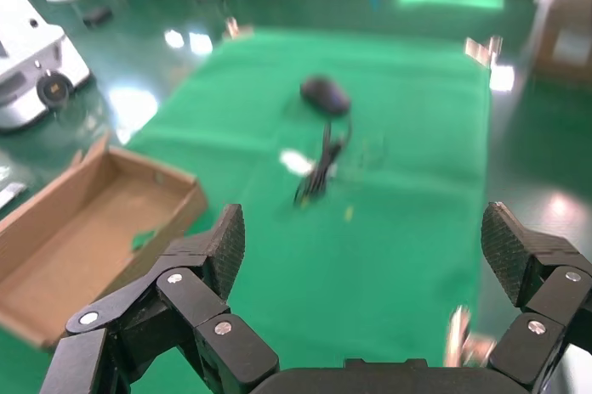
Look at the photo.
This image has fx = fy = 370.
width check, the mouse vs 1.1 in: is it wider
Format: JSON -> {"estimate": true}
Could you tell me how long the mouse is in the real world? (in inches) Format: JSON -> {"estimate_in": 3.8}
